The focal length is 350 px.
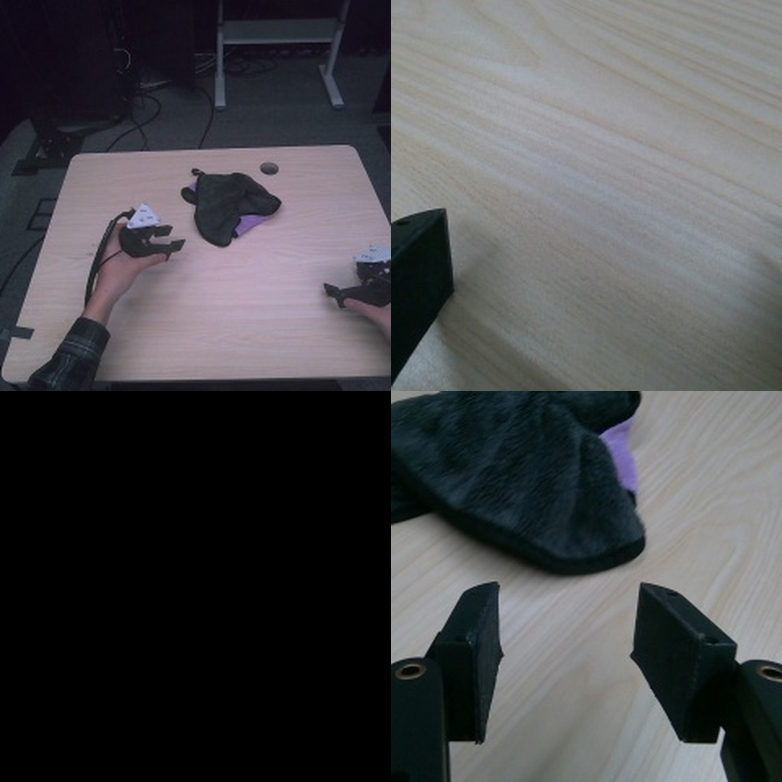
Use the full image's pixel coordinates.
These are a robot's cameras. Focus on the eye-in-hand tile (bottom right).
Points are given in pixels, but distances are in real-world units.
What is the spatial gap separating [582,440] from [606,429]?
0.218 ft

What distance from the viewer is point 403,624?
0.553ft

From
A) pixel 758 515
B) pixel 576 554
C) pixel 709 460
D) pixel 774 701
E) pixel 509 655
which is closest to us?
pixel 774 701

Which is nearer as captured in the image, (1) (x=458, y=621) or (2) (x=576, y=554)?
(1) (x=458, y=621)

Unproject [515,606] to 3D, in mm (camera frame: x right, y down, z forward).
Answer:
(-38, 11, 183)

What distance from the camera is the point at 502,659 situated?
0.541 feet

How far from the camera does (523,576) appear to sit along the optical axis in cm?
19.7

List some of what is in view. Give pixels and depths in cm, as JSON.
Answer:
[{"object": "cloth", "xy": [519, 489], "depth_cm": 19.9}]

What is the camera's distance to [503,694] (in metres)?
0.15

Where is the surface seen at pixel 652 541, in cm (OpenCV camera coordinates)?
(4.0, -2.8, 22.5)

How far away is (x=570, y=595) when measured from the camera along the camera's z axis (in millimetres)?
193

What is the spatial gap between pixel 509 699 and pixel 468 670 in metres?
0.09

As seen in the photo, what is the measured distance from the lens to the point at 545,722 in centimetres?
15.0

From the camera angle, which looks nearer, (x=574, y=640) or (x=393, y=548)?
(x=574, y=640)

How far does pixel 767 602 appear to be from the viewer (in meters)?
0.21

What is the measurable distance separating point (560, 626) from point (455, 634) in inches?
4.34

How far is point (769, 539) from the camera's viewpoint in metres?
0.24
